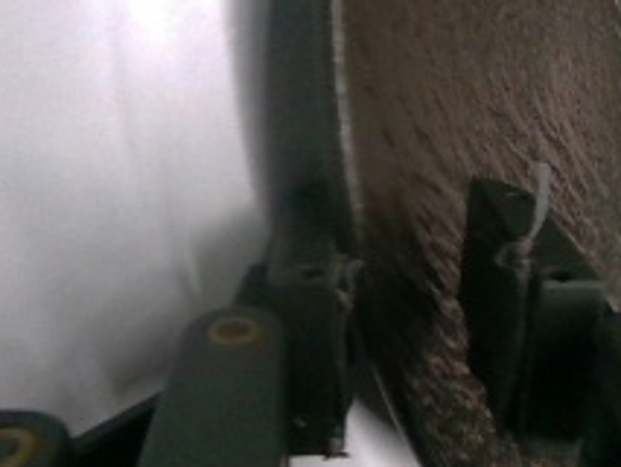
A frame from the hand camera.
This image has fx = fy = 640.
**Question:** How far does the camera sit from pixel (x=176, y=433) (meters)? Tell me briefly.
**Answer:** It's about 0.057 m away.

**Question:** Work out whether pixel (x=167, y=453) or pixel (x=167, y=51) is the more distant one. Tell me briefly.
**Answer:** Pixel (x=167, y=51) sits farther back.

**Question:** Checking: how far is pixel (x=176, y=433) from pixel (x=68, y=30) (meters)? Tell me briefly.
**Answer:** I'd say 0.055 m.

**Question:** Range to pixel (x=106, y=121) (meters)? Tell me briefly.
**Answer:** About 0.090 m from the camera.

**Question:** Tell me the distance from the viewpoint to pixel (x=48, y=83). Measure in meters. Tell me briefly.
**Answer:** I'd estimate 0.083 m.

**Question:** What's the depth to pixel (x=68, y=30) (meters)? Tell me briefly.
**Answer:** About 0.084 m.

